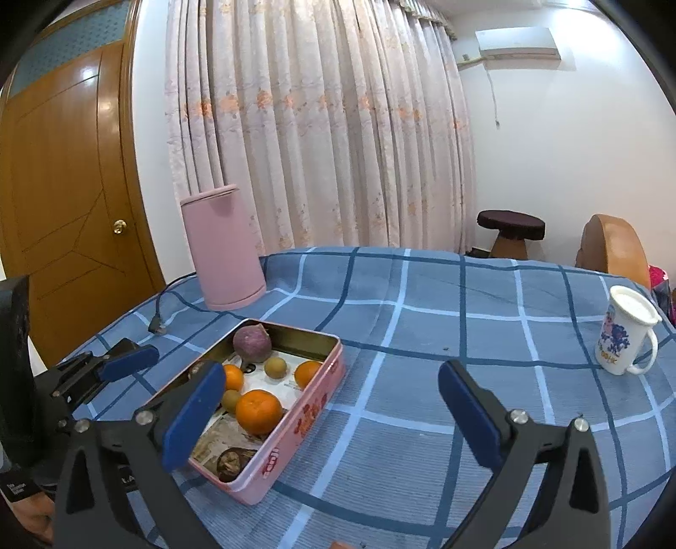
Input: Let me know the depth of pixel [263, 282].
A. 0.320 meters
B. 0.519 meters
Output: B. 0.519 meters
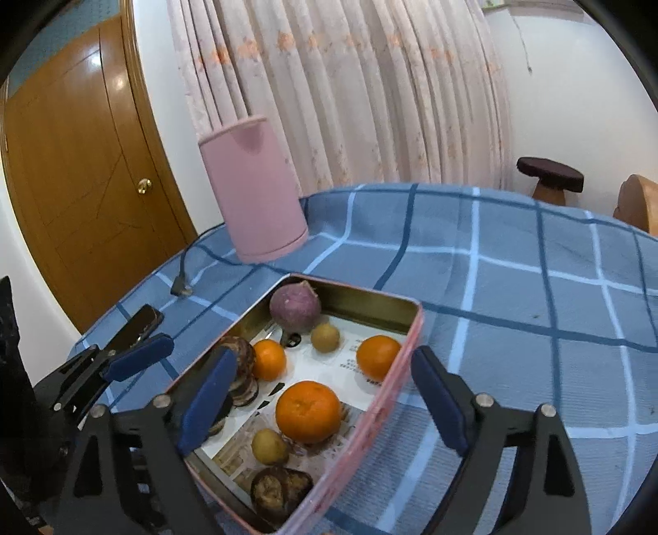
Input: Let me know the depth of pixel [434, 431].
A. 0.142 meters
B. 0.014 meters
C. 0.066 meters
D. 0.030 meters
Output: A. 0.142 meters
